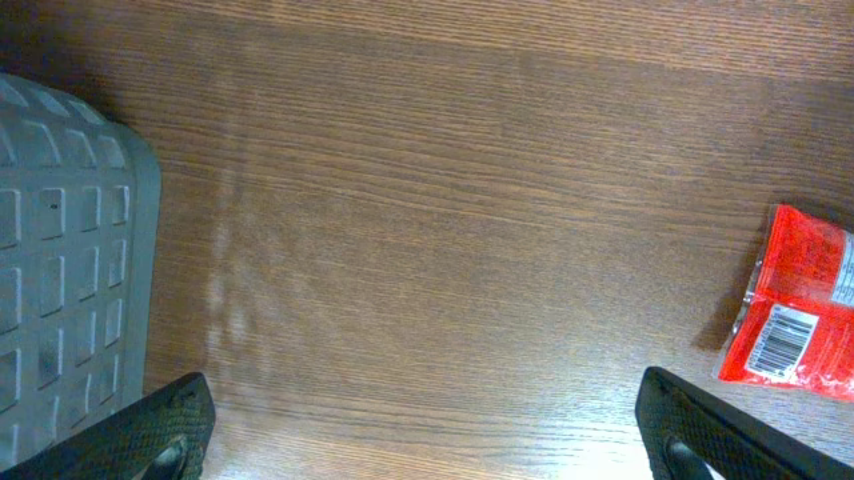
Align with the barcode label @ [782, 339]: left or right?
right
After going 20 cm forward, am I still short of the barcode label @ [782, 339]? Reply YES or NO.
NO
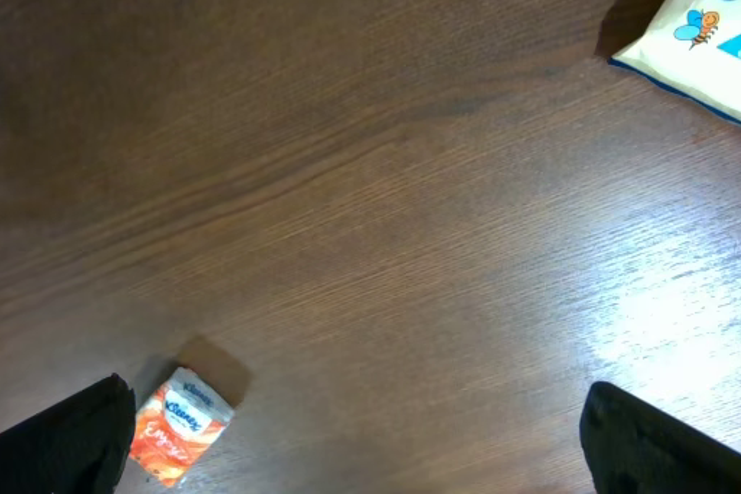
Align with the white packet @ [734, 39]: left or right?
right
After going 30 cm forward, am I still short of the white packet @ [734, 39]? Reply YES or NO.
NO
